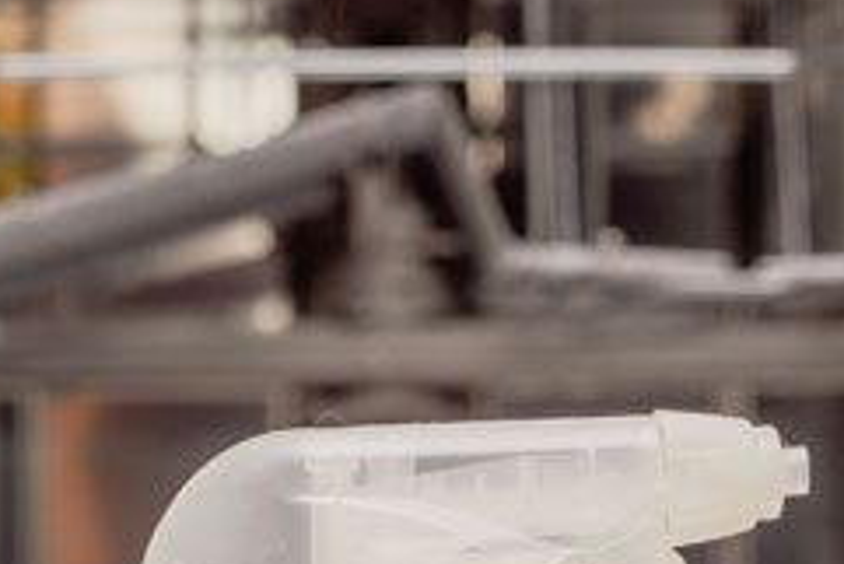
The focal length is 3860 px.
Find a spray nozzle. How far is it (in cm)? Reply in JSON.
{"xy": [467, 551], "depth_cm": 62.7}
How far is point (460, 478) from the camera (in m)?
0.629
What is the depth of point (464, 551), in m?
0.627
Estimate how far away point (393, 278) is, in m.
0.913
